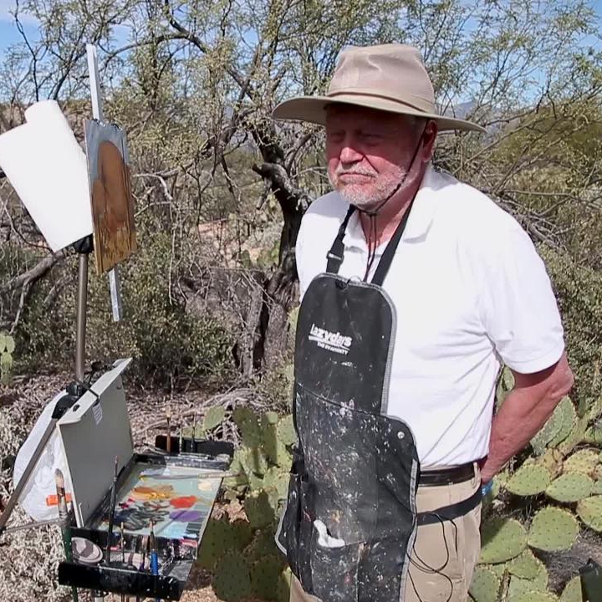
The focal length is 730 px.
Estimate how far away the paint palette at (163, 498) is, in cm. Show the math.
Edges: (116, 499), (215, 499)
True size across the line of sight ≈ 25.4 cm
Size in pixels = 215 - 116 = 99 px
Depth = focal length × true size / size in pixels = 730 × 25.4 / 99 = 187.3 cm
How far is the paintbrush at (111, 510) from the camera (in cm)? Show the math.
Edges: (115, 458), (113, 548)
True size across the line of sight ≈ 20.6 cm
Size in pixels = √((115 - 113)² + (548 - 458)²) = 90 px
Depth = focal length × true size / size in pixels = 730 × 20.6 / 90 = 167.1 cm
